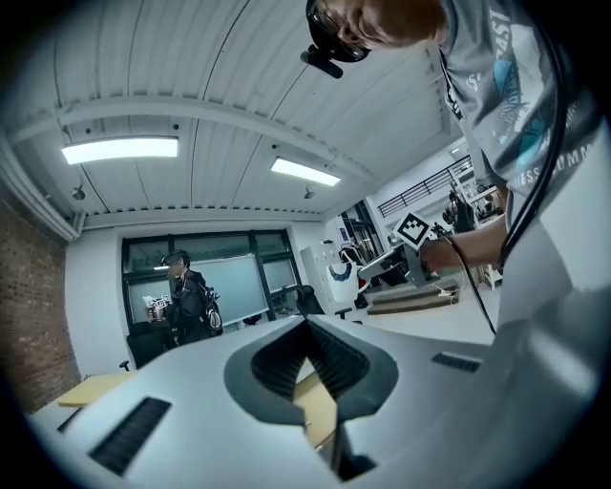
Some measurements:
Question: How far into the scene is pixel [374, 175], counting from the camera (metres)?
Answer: ~3.024 metres

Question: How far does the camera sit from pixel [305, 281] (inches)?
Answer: ~141.0 inches

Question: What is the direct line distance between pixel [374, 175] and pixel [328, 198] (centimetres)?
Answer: ~126.3 centimetres

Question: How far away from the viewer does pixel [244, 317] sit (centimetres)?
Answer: ~265.5 centimetres

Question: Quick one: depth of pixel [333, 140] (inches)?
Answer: ~74.1 inches

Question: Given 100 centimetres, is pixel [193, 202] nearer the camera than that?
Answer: nope

